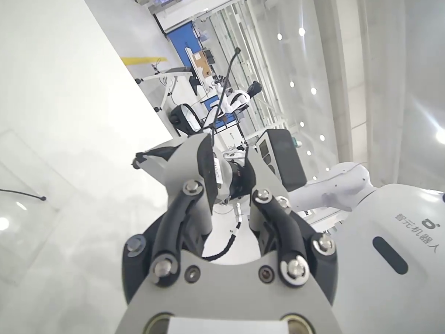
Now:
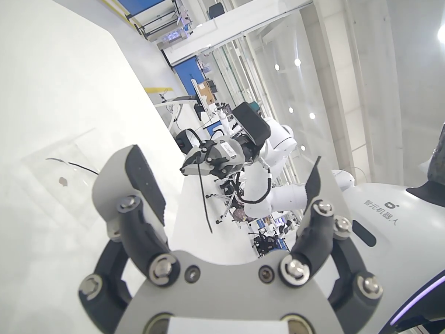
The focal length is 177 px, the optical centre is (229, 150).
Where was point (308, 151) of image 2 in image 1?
[307, 128]
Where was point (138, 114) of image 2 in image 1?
[110, 94]
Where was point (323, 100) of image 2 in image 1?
[326, 75]
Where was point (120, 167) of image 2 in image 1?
moved
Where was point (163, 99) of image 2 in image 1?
[156, 70]
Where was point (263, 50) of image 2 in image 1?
[265, 17]
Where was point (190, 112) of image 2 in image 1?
[185, 85]
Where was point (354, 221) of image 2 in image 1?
[378, 239]
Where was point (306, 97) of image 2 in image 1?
[308, 70]
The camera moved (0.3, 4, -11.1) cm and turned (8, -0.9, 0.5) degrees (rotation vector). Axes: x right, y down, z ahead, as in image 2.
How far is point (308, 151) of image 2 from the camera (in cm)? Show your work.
In image 1: (307, 128)
Lens distortion: small
Corrected for the turn = (307, 128) rotated by (-8, 0.9, -0.5) degrees = (310, 152)
Shift in x = 310 - 308 = 2 px, too small to triangulate
Depth by eye ≈ 610.8 cm
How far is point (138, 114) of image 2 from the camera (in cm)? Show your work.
In image 1: (110, 94)
Lens distortion: too large to triangulate
Depth by eye ≈ 55.3 cm
